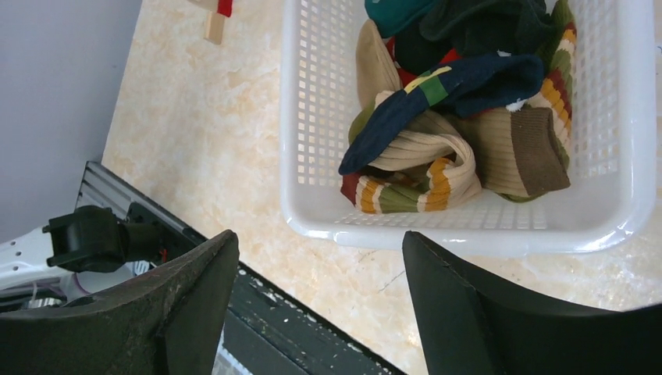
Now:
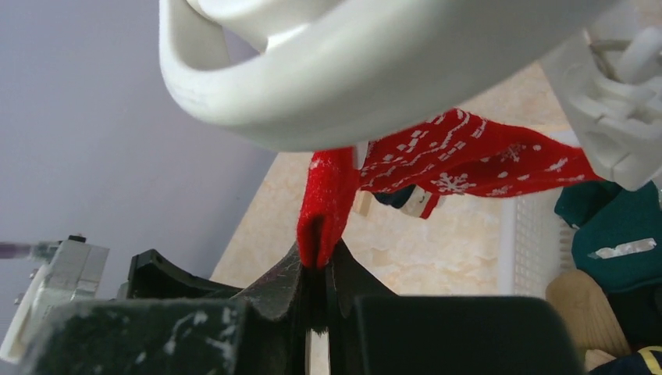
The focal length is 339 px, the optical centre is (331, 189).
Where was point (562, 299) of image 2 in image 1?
[363, 57]
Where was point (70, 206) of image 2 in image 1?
out of view
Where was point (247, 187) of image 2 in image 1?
[120, 51]
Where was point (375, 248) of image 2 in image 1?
[230, 71]
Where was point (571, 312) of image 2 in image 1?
[368, 65]
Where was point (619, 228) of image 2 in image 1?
out of view
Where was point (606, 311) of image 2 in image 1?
[385, 49]
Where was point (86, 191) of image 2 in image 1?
out of view
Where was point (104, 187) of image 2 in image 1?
out of view
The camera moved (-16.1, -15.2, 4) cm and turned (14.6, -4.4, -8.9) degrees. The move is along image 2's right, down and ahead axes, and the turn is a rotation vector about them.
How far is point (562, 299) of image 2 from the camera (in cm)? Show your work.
Same point in image 1: (363, 57)
Lens distortion: small
With the camera's turn undone = (363, 57) rotated by (-14.6, 4.4, 8.9) degrees = (399, 156)
Parallax in x = 399 - 562 = -163 px
Pixels from centre = 399 - 331 = 68 px
Depth = (focal length * move right - pixels from centre * move ahead) / parallax = (339 * (-16.1) - 68 * 4) / (-163) = (-5457.9 - 272) / (-163) = -5729.9 / (-163) = 35.2 cm
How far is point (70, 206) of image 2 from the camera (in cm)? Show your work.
Same point in image 1: out of view, so can't triangulate
Depth ≈ 52.5 cm
